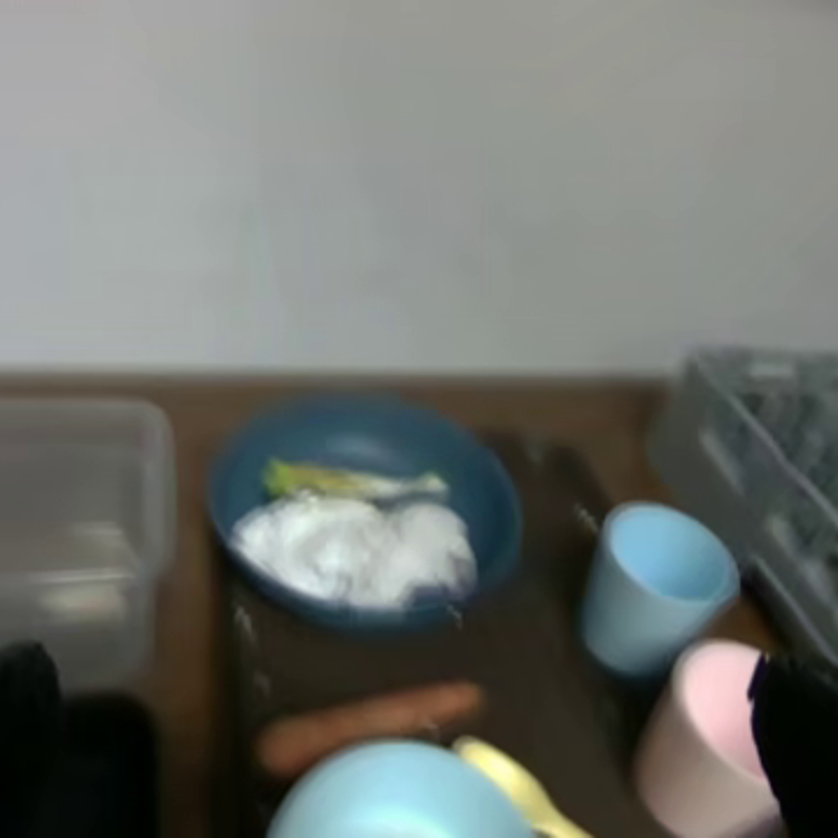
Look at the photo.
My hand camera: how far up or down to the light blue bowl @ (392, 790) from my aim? Go 23.0 cm down.
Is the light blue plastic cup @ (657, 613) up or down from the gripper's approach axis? The gripper should go down.
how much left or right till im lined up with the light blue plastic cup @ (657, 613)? 14.1 cm to the right, more or less.
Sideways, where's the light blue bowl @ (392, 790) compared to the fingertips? Best guess: 0.6 cm to the left.
